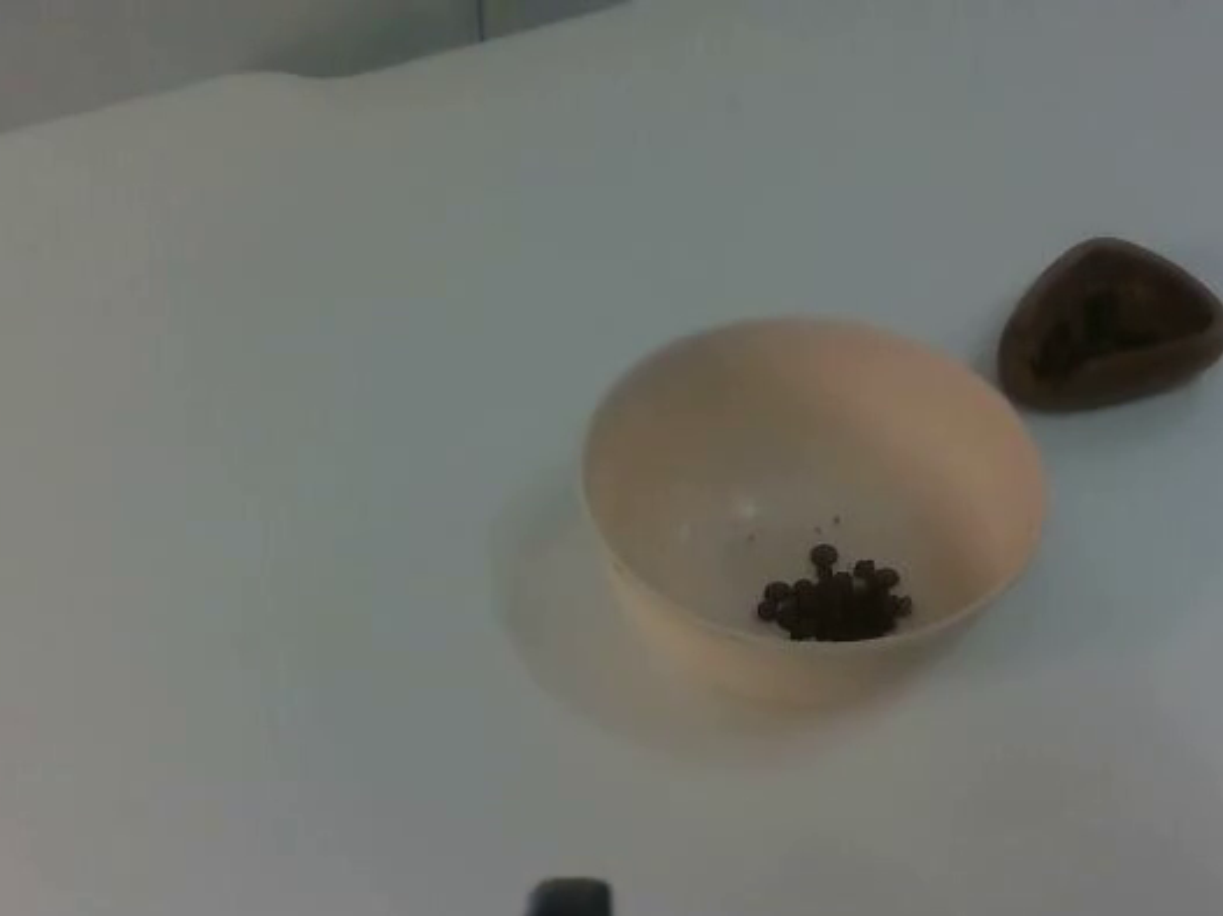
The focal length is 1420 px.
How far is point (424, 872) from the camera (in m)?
0.440
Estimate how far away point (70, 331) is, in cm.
60.3
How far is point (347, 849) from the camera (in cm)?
44.5
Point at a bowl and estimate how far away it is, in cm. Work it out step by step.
Position in the image: (756, 442)
Endpoints: (612, 574), (1024, 428)
Size in the image = sqrt((1024 - 612)^2 + (574 - 428)^2) = 437 px
Physical size: about 14.7 cm
Distance = focal length * physical size / size in the image = 1420 * 14.7 / 437 = 47.8 cm
